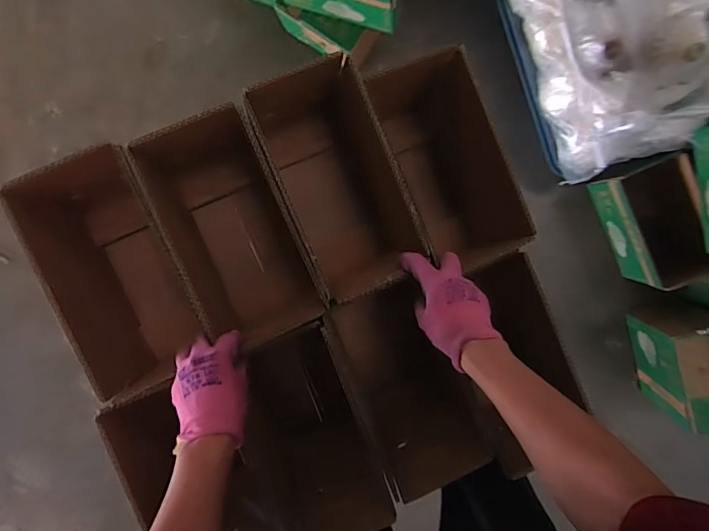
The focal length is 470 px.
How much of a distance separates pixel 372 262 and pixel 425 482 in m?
0.353

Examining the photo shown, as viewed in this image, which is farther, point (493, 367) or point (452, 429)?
point (452, 429)

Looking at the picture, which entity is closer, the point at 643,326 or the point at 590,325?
the point at 643,326

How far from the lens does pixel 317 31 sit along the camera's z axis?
1126 millimetres

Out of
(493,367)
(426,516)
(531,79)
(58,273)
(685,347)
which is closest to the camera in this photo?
(493,367)

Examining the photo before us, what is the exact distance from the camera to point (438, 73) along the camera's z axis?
65.5 cm

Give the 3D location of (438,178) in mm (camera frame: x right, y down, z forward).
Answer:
(141, -145, 776)

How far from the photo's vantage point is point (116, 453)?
1.808 feet

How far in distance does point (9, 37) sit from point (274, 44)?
2.345ft

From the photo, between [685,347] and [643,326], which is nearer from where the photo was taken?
[685,347]

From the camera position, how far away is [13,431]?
4.567 feet

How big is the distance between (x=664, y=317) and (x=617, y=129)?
55.6 cm

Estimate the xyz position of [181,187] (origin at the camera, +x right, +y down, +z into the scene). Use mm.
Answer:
(-263, -119, 719)

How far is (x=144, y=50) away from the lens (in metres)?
1.299

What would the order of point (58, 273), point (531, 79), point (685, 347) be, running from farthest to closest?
point (531, 79)
point (685, 347)
point (58, 273)

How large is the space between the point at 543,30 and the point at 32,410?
1.663 metres

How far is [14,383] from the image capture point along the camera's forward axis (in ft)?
4.506

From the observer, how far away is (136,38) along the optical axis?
4.263 ft

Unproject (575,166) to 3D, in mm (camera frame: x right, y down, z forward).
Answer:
(497, -223, 1039)

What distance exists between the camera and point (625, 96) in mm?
782

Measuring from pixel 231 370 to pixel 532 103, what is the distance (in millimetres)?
932

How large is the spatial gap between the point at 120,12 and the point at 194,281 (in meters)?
0.996

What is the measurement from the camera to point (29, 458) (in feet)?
4.587
